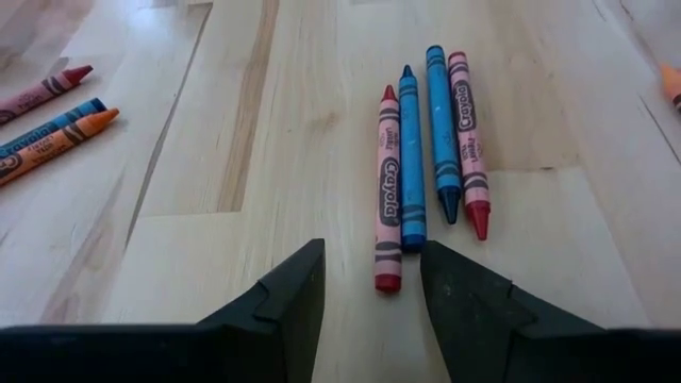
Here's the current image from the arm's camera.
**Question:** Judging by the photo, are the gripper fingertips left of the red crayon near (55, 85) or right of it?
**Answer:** right

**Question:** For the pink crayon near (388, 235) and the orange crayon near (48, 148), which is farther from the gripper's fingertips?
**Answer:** the orange crayon

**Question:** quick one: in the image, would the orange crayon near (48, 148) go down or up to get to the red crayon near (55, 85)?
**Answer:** up

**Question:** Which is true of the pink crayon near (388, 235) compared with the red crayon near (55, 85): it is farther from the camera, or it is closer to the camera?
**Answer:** closer

